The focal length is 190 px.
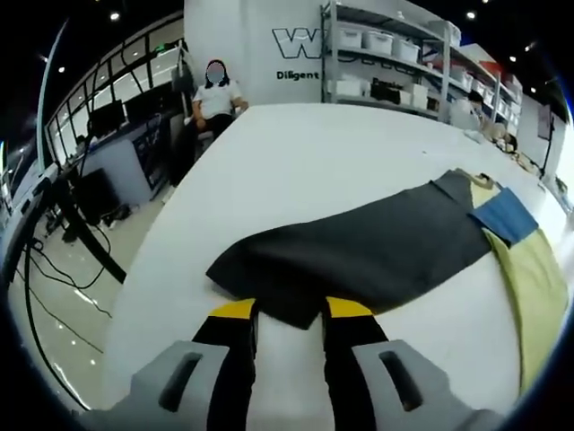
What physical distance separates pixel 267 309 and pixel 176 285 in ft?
0.28

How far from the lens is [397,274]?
0.434ft

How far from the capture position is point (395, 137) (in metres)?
0.41

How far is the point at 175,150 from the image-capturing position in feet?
5.30

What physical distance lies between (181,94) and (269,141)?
6.781ft

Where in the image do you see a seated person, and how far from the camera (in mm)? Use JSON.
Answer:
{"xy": [215, 94], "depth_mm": 1492}

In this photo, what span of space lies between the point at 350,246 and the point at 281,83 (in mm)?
2468

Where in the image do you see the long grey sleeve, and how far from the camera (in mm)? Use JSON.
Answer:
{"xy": [358, 252], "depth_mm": 150}

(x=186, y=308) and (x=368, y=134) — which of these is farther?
(x=368, y=134)

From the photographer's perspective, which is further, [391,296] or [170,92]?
[170,92]

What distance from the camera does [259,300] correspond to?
0.402 feet

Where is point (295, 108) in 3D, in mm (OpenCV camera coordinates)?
(16, -430, 682)

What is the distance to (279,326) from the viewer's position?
0.11 meters

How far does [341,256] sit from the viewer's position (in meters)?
0.14

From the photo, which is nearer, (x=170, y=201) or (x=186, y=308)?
(x=186, y=308)

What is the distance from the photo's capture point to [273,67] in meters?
1.82

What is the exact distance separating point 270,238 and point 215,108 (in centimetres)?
186.6

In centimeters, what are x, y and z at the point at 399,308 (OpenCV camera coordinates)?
(8.2, 7.0, 11.5)

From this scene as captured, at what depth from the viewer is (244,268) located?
0.14 metres
